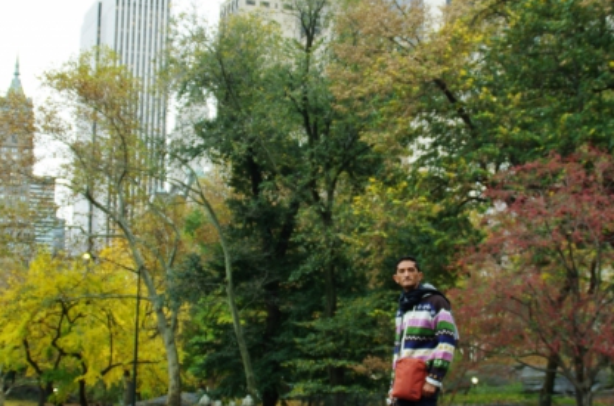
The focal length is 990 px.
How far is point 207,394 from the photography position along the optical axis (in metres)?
42.3

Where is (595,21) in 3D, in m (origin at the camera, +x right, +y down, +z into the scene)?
(8.56, -5.39, 28.87)

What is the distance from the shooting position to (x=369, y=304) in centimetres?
3311

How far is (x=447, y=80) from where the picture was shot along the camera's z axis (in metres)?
29.1

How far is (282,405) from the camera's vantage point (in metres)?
42.7

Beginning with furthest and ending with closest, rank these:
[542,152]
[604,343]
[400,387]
[542,152] → [604,343] → [400,387]

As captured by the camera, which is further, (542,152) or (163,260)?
(163,260)

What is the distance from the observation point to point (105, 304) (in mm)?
52700

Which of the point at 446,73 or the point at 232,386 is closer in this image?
the point at 446,73

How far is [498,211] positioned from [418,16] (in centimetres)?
864

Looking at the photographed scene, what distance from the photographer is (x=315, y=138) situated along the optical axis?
38.0 m

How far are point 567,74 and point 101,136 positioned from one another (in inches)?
875

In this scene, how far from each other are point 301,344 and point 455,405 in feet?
21.5

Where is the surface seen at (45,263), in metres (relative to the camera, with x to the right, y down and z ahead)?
(-12.98, 2.99, 50.00)

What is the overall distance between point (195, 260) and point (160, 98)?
23.3 feet

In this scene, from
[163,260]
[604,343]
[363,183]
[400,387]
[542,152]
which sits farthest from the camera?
[163,260]

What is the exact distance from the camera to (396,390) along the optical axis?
779cm

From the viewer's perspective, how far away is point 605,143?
26410mm

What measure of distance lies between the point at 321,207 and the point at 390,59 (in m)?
8.42

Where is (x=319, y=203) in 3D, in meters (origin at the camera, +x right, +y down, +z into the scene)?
(0.49, -0.01, 37.48)

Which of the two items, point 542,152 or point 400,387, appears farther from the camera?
point 542,152

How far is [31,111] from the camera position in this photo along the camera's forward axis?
135 ft

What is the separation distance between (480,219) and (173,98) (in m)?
18.0
